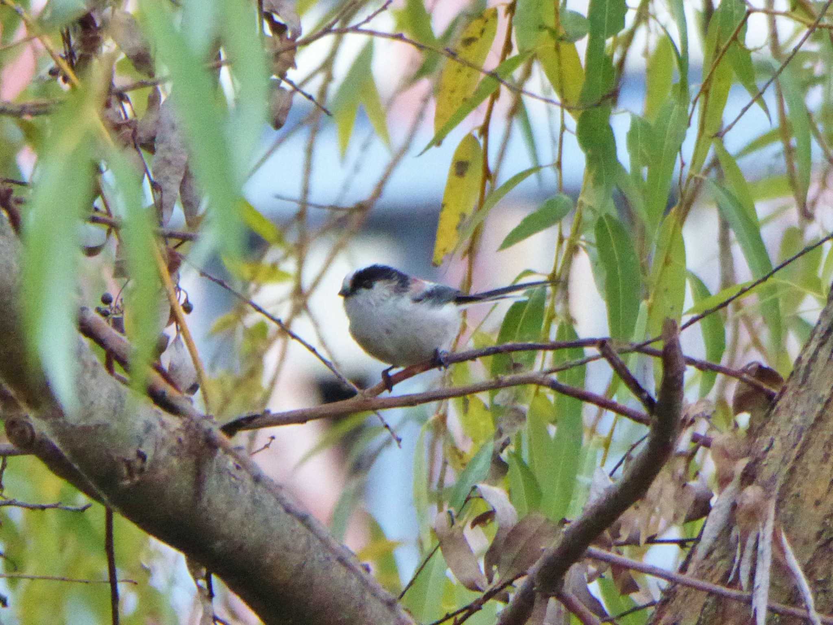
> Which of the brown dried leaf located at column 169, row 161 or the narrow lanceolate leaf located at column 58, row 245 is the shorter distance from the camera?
The narrow lanceolate leaf.
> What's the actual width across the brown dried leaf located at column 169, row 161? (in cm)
Roughly 1.6 centimeters.
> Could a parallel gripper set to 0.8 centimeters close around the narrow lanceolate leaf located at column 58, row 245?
No.
